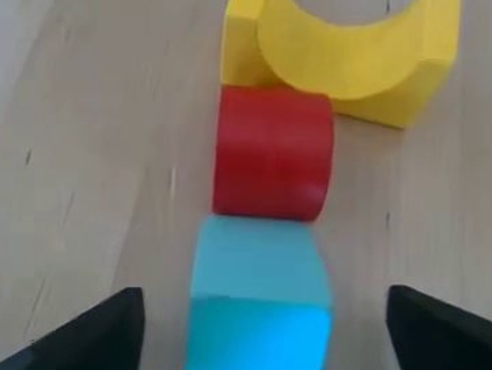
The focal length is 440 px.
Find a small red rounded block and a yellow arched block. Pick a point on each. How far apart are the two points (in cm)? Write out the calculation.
Small red rounded block: pixel (271, 153), depth ≈ 10.6 cm
Yellow arched block: pixel (345, 48), depth ≈ 13.2 cm
Offset in the image plane ≈ 4.4 cm
Depth offset = 13.2 - 10.6 = 2.6 cm
Distance = sqrt(offset in the image plane^2 + depth offset^2) = sqrt(4.4^2 + 2.6^2) = 5.1 cm
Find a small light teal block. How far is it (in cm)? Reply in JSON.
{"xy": [254, 350], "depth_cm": 8.1}
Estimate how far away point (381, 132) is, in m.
0.137
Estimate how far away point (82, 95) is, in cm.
13.6
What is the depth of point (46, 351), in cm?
7.1
